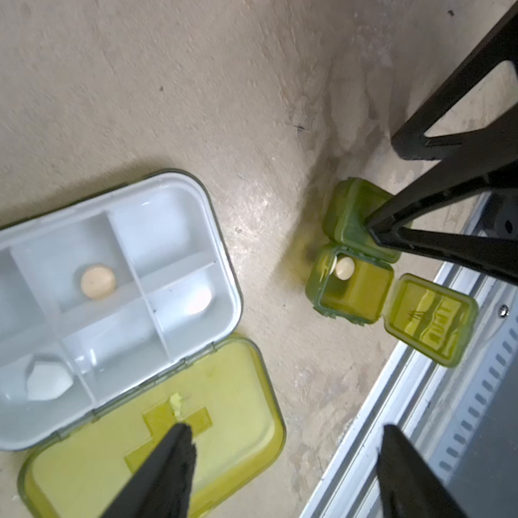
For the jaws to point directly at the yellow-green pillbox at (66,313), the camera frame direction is up.
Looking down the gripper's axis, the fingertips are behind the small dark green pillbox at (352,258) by 3.2 inches.
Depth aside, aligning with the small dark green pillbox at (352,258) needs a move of 1.1 inches right and 0.3 inches up.
